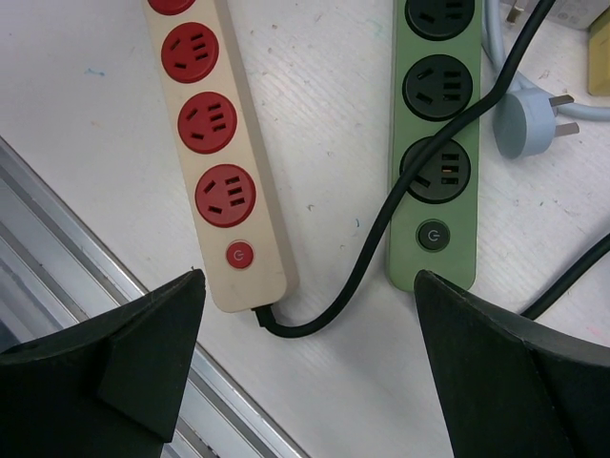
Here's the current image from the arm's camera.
Operator: Estimate depth: point (332,407). Round it. Tell me briefly.
Robot: In camera coordinates, point (332,407) has a depth of 23 cm.
Operator: Please report the distance between the lens and point (219,231). Round it. Tell me briefly.
Robot: The camera is separated from point (219,231) by 21 cm.
Operator: Which one is closer to the lens, point (454,320) or point (436,406), in this image? Tell me briefly.
Robot: Comparing point (454,320) and point (436,406), the smaller distance from the camera belongs to point (454,320).
Operator: Based on this photo, what's the distance between point (454,320) and point (231,174)? Round it. Tell me briefly.
Robot: The estimated distance from point (231,174) to point (454,320) is 15 cm.
